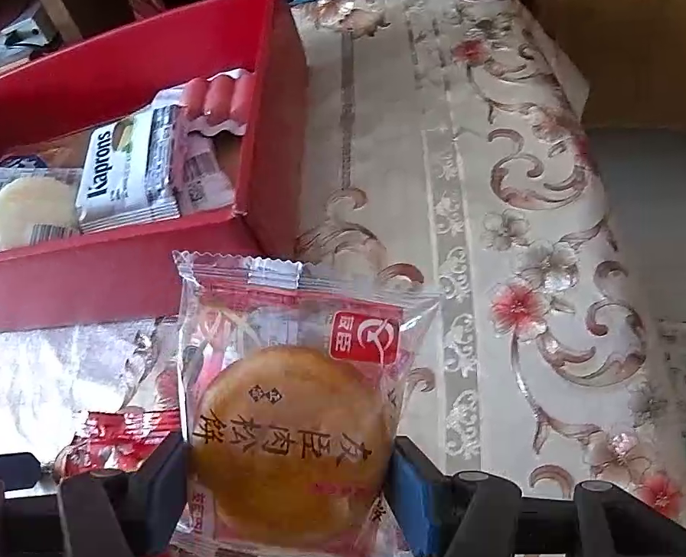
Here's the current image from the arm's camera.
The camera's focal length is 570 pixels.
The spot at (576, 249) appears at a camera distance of 246 mm.
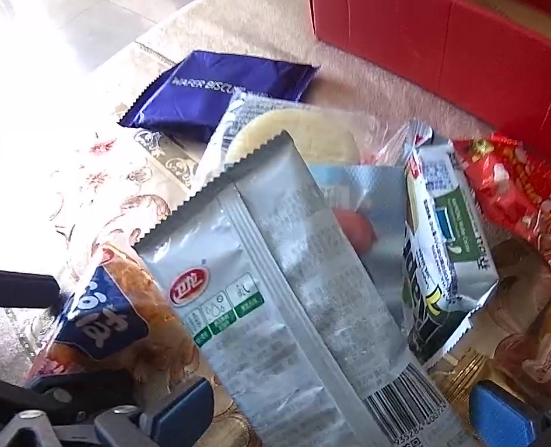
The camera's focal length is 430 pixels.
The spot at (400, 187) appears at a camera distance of 157 mm.
